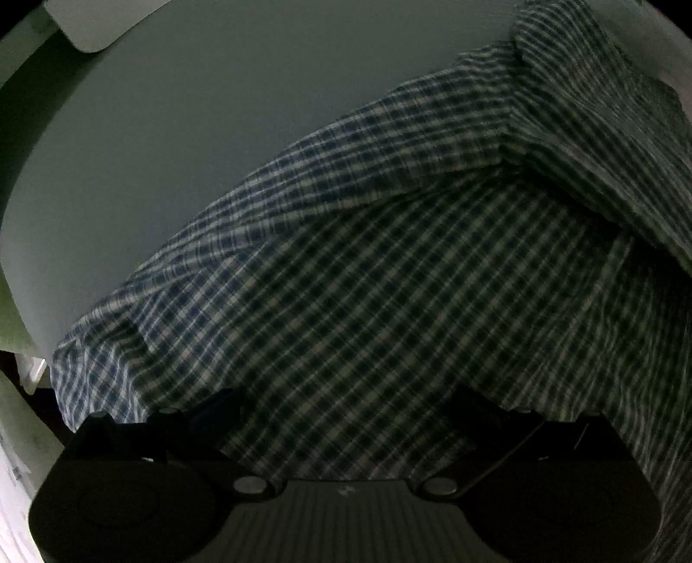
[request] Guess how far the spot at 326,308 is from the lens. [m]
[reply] 0.139 m
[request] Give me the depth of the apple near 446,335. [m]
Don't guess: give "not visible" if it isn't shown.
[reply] not visible
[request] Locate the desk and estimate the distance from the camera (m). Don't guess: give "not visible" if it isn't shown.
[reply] 173,152, 0.166 m
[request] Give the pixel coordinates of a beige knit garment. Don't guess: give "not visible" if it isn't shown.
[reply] not visible
